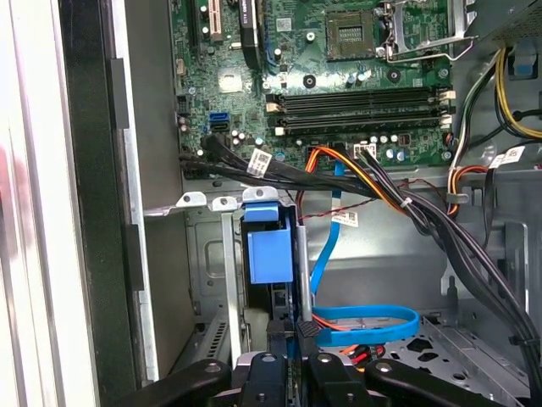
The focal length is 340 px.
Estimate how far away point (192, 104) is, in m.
0.30
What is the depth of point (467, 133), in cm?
29.5
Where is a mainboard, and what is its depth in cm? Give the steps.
Position in the image: (309, 82)
Edges: (176, 83), (450, 83)
Size in the image = 450 − 176 = 274 px
Physical size ≈ 24.3 cm
Distance from the camera = focal length × physical size ÷ size in the image = 340 × 24.3 ÷ 274 = 30.2 cm
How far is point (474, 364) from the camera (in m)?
0.23
